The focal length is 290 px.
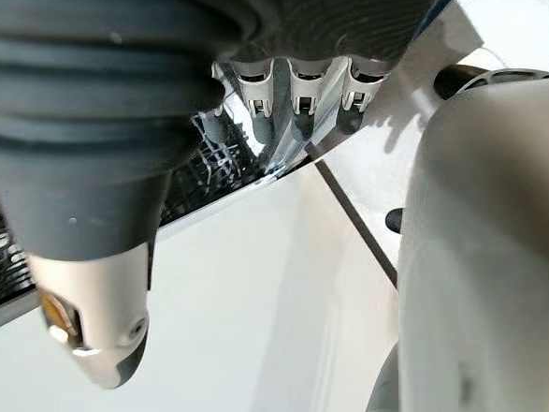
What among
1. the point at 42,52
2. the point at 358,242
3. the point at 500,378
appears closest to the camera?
the point at 42,52

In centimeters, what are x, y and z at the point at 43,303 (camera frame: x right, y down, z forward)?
(-5.4, 2.3, 6.6)

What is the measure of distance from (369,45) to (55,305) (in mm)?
104

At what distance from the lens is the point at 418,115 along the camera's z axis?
680mm

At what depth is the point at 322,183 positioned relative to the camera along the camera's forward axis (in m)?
0.709

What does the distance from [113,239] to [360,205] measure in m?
0.799

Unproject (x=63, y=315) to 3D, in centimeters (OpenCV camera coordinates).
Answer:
(-4.9, 2.5, 6.6)

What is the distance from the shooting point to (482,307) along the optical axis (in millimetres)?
104

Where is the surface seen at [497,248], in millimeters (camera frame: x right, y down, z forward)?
(81, 16, 110)

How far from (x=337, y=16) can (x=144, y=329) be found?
0.095 metres

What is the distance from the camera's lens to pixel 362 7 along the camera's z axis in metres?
0.070

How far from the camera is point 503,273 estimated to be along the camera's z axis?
0.104 m

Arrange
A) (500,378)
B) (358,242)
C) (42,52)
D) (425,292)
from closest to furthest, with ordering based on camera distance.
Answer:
(42,52) → (500,378) → (425,292) → (358,242)

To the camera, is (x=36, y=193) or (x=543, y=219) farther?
(x=543, y=219)

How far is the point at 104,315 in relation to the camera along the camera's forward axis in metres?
0.069

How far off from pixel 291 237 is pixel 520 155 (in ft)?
1.502

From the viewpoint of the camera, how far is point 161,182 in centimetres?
6.0

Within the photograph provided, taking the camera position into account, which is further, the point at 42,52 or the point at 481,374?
the point at 481,374

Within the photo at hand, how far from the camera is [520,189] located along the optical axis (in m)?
0.118

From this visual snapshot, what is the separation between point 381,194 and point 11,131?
79.4 cm

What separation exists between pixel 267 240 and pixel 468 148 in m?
0.416

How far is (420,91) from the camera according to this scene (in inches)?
26.15

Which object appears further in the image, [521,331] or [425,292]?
[425,292]
